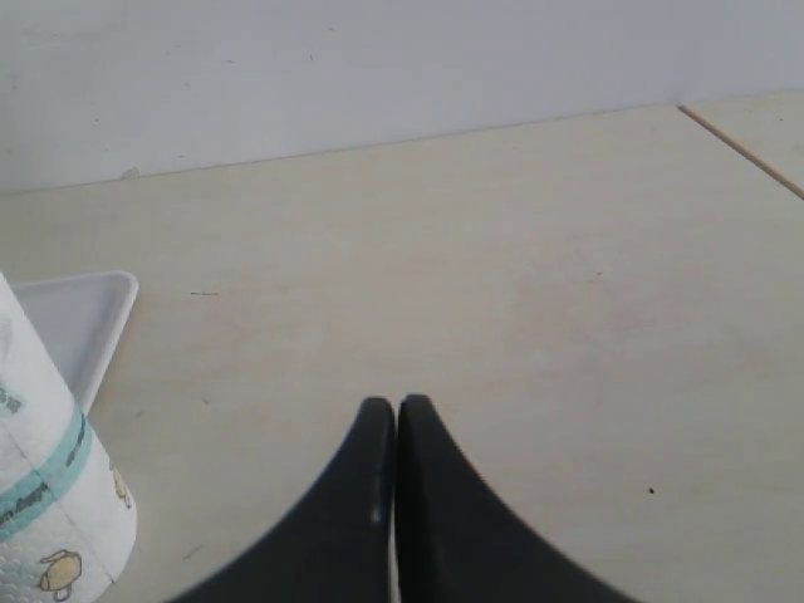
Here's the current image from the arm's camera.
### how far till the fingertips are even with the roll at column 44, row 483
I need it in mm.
106

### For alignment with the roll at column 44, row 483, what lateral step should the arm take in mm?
141 left

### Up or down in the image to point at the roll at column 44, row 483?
down

